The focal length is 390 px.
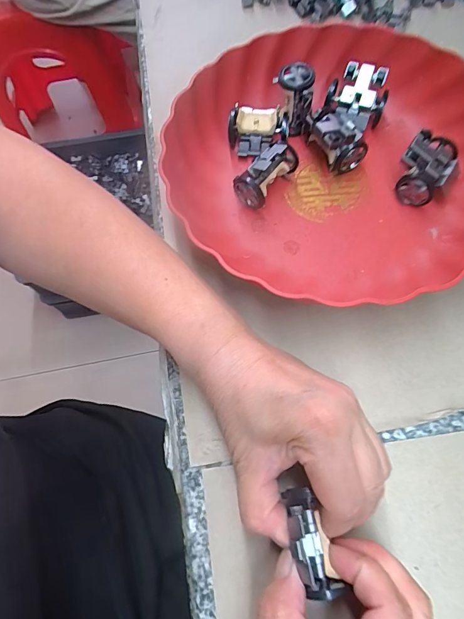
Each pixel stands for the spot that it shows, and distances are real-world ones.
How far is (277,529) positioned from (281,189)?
24.1cm

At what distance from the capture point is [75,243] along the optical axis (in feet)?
0.73

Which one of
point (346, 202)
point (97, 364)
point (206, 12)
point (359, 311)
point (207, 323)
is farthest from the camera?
point (97, 364)

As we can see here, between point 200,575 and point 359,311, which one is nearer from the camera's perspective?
point 200,575

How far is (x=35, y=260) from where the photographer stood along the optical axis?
229 mm

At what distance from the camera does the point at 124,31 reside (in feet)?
3.18

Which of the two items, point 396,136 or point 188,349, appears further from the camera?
point 396,136

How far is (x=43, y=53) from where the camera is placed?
1.01m

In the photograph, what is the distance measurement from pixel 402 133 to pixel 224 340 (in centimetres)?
25.8

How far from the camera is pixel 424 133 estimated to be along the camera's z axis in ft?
0.95

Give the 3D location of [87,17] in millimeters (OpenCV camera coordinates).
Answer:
(-330, -668, 894)

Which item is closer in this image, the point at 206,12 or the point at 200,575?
the point at 200,575

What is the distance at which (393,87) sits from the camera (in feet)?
1.07

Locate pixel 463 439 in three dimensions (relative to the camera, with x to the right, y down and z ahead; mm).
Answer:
(141, 79, 239)

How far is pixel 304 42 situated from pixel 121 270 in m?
0.26

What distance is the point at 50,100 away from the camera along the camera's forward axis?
1.51 m

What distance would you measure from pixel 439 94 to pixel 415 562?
336mm

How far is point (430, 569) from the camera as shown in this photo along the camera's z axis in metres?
0.21

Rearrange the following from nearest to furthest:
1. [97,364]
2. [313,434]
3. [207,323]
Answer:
[313,434] → [207,323] → [97,364]

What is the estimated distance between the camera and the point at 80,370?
3.496 ft

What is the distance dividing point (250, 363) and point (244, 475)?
0.189 ft

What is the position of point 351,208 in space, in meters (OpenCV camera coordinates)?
(0.093, -0.079, 0.306)

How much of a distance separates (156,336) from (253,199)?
0.14 m
